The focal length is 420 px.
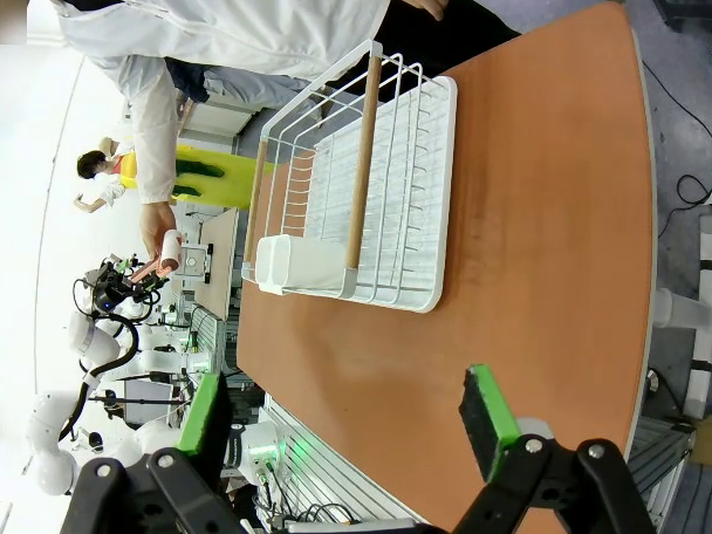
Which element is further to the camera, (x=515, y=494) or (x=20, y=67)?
(x=20, y=67)

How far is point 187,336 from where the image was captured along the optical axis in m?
3.113

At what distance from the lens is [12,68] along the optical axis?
2.941 metres

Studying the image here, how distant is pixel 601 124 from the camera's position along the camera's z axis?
340mm

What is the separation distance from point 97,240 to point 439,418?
158.91 inches

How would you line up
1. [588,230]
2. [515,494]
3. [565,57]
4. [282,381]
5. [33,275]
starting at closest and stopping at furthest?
1. [515,494]
2. [588,230]
3. [565,57]
4. [282,381]
5. [33,275]

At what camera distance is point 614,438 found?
0.962 ft

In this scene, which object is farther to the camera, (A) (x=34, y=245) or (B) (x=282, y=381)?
(A) (x=34, y=245)

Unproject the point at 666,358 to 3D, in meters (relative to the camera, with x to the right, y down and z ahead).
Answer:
(0.846, 0.242, 0.912)

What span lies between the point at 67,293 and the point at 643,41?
14.738ft

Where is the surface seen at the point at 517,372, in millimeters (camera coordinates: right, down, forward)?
(164, 107, 401)

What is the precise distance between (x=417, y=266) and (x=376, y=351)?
0.153m

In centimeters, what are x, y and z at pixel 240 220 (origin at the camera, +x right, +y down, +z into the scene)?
(-71.9, -29.1, 257.1)

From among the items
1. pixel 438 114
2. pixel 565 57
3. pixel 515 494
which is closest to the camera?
pixel 515 494

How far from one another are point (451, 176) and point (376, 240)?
183 millimetres

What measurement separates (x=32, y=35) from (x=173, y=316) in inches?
135.21

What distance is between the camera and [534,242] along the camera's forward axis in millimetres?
404

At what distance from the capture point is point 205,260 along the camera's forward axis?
306.7cm

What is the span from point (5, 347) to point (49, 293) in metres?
0.731

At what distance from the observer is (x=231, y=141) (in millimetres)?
4664

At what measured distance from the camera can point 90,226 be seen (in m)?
3.519

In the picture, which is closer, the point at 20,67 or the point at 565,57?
the point at 565,57

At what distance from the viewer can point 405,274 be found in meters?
0.580
